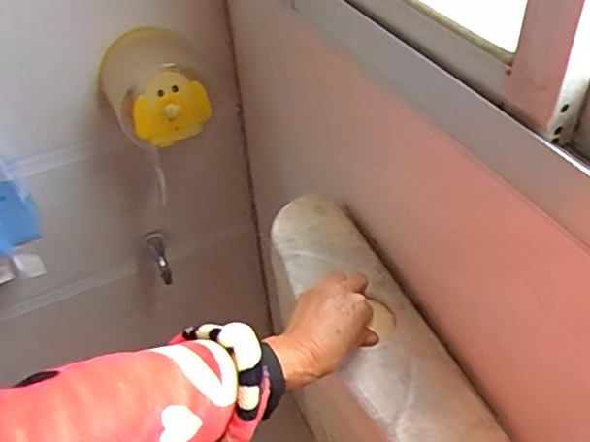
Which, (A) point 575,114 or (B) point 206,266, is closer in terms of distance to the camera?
(A) point 575,114

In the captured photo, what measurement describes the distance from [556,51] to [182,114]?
637 millimetres

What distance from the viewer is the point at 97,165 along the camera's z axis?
105.1 cm

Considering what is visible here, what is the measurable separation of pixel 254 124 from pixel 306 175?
0.179 m

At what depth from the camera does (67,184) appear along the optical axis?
3.412ft

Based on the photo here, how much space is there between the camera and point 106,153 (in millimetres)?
1033

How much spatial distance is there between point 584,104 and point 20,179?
91.6cm

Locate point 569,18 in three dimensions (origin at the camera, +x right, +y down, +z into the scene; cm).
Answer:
(16.4, -12.1, 34.7)

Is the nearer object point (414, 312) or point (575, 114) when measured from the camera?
point (575, 114)

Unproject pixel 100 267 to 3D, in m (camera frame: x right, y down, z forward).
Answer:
(-0.398, 0.094, 1.184)

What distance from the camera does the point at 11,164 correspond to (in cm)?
97.9

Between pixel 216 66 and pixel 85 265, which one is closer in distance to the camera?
pixel 216 66

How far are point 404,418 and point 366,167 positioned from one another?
0.777 metres

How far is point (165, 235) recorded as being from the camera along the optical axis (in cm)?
121.3

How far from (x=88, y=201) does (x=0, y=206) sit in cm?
16.5

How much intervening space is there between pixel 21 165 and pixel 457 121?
0.791 m

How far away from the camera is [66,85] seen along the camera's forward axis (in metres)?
0.984

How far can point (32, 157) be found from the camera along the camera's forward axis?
99.5 cm

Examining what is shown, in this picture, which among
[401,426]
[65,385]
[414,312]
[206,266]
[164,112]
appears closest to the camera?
[65,385]

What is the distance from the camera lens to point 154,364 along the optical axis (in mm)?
413

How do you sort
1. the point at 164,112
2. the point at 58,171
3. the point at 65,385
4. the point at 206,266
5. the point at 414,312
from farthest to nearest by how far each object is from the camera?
the point at 206,266 → the point at 58,171 → the point at 164,112 → the point at 414,312 → the point at 65,385

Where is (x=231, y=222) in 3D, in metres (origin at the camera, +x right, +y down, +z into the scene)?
(-0.141, 0.003, 1.282)

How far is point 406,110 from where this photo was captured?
1.163m
